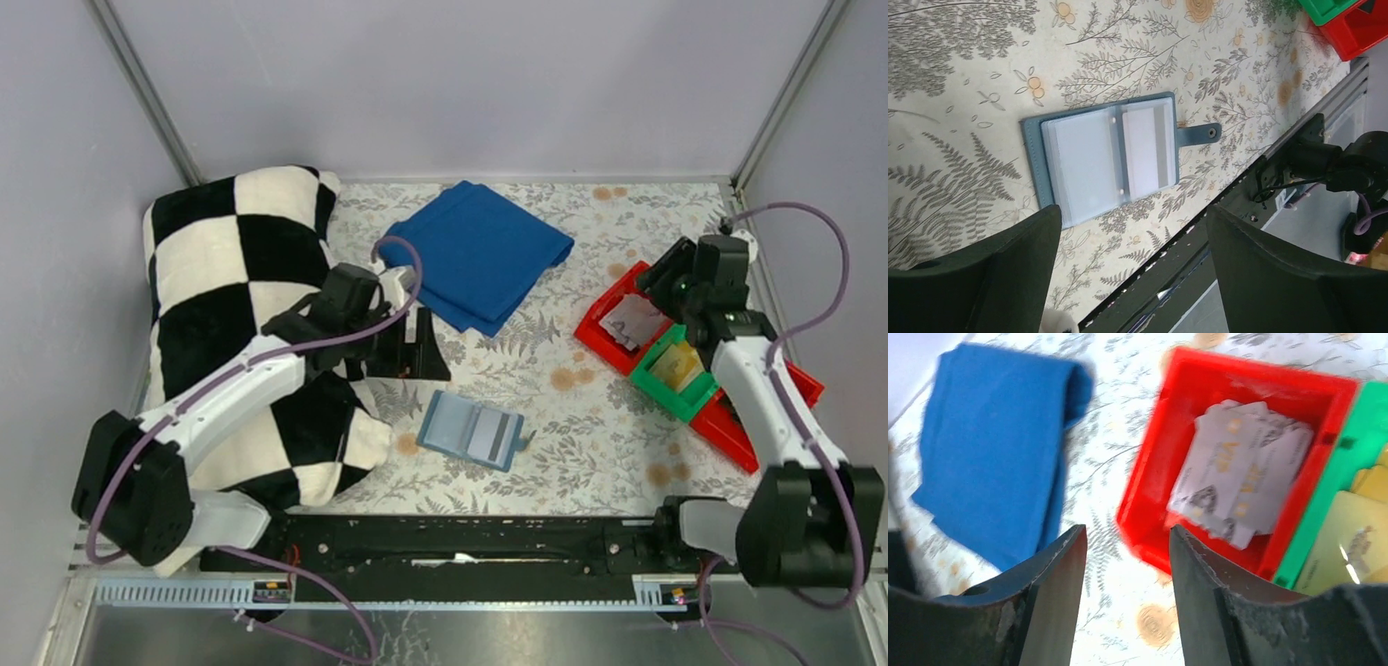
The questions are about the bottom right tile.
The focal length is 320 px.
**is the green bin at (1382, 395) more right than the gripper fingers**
Yes.

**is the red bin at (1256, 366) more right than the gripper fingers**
Yes.

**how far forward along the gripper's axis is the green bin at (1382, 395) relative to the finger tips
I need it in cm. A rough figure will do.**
7 cm.

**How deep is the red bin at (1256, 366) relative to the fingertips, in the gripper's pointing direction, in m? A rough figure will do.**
0.11 m.

